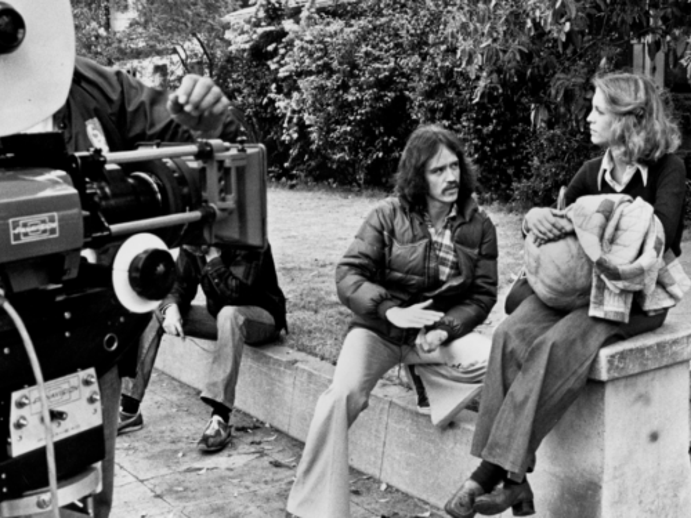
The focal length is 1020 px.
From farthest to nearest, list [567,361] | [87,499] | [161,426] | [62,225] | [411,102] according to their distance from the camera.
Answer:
[411,102] > [161,426] > [567,361] > [87,499] > [62,225]

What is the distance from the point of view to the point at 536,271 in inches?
154

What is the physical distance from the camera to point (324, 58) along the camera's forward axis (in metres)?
13.5

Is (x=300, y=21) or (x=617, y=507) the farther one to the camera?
(x=300, y=21)

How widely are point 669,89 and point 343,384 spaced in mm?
7855

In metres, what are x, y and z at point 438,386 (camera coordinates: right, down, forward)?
(0.39, 0.53, 4.27)

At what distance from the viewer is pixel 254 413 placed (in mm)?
5614

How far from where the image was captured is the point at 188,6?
1605cm

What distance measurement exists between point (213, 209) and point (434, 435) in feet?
7.84

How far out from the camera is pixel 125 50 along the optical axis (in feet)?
53.5

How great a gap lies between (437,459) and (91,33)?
13.4 m

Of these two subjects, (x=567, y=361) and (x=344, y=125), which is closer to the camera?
(x=567, y=361)

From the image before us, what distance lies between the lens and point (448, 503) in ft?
12.2

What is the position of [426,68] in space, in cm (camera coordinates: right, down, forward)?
(93, -219, 1174)

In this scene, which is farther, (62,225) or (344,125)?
(344,125)

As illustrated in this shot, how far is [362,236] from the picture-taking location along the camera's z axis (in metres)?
4.41

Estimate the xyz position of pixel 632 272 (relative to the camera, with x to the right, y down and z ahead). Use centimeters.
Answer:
(103, 5, 370)

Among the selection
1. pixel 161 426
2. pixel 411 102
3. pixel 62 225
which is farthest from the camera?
pixel 411 102

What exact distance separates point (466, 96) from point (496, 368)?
7762mm

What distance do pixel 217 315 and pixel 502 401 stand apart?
6.71 feet

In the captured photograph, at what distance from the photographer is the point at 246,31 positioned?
51.4 feet

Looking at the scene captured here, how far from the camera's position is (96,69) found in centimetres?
299

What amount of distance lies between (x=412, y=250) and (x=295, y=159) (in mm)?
10649
